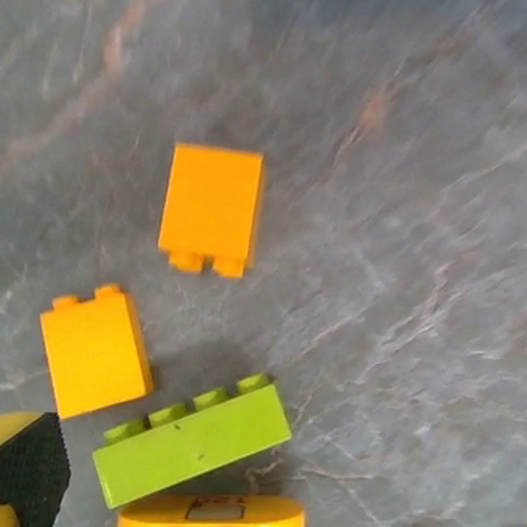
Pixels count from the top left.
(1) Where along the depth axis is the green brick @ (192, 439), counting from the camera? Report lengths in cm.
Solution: The camera is 20.7 centimetres from the green brick @ (192, 439).
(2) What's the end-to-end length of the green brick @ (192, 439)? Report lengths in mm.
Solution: About 63 millimetres.
